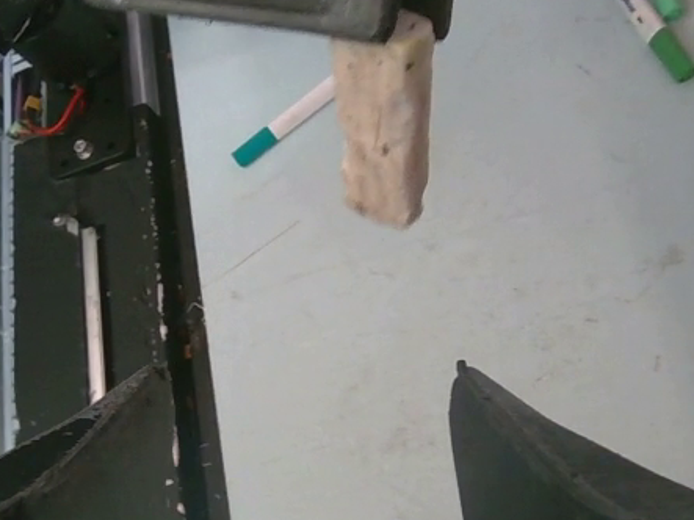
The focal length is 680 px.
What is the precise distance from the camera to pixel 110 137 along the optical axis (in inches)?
19.03

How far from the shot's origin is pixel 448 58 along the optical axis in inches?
17.07

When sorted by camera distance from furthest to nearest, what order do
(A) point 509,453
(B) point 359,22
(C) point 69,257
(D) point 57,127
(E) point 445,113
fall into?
(D) point 57,127 → (C) point 69,257 → (E) point 445,113 → (B) point 359,22 → (A) point 509,453

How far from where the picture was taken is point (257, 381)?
40.0 cm

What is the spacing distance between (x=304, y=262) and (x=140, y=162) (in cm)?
15.1

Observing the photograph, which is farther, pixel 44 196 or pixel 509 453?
pixel 44 196

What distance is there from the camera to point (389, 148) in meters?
0.157

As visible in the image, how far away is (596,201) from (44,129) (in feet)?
1.280

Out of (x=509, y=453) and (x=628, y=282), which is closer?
(x=509, y=453)

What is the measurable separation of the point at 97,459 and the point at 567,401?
0.976 ft

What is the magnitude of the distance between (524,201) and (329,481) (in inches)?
7.53

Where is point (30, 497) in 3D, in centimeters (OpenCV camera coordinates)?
(-3.7, 2.8, 7.5)

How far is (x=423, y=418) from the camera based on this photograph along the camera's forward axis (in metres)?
0.365

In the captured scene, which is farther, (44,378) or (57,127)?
(57,127)

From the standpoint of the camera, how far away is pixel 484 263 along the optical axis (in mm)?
383

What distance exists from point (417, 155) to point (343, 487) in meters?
0.255

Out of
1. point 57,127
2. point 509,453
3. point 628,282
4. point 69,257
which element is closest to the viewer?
point 509,453

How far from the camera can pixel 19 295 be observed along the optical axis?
0.469 meters

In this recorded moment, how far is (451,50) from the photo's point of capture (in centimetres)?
43.5

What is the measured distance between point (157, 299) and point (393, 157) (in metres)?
0.314

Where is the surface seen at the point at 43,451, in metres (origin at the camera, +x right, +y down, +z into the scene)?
(-0.043, 0.027, 0.092)

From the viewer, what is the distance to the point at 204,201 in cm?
45.3

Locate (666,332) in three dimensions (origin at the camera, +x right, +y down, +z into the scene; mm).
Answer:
(160, 37, 344)
